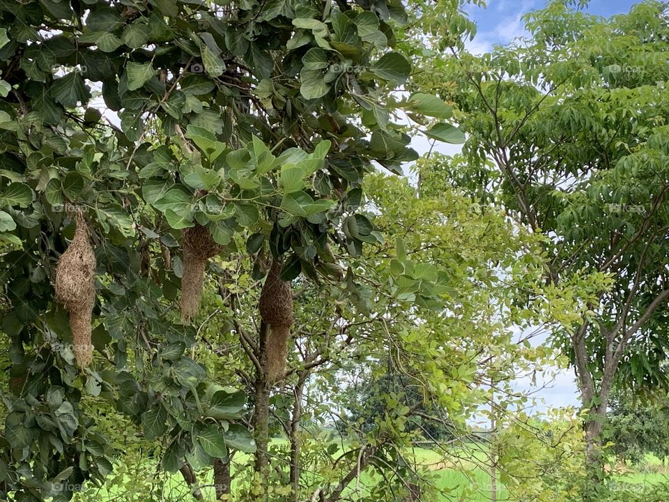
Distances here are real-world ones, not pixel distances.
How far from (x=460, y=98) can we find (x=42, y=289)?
594cm

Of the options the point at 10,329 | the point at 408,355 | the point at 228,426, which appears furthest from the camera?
the point at 408,355

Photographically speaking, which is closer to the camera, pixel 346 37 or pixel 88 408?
pixel 346 37

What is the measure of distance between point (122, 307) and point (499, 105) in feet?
19.2

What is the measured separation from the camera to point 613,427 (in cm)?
870

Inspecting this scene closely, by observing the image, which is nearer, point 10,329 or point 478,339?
point 10,329

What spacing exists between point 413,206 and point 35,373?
6.84 feet

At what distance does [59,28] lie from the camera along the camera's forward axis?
2.18 metres

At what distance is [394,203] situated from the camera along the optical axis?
154 inches

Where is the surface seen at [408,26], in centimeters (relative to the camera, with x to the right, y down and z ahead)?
(37, -112, 355)

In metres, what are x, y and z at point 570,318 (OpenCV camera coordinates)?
(1.15, 0.33, 3.45)

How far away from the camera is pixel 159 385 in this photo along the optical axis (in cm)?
191

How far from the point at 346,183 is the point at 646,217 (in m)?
5.58

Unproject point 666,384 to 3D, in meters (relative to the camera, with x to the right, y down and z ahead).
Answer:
(3.77, 1.51, 8.07)

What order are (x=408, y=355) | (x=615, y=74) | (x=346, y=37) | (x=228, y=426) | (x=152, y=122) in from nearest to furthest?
(x=346, y=37) < (x=228, y=426) < (x=408, y=355) < (x=152, y=122) < (x=615, y=74)

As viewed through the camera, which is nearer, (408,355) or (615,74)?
(408,355)

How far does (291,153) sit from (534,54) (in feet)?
21.7

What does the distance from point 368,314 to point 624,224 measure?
577 cm

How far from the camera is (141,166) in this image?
2.03 metres

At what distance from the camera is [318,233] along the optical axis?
5.62 ft

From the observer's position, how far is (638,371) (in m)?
7.76

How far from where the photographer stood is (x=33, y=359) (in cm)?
247

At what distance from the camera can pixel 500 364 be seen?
10.4ft
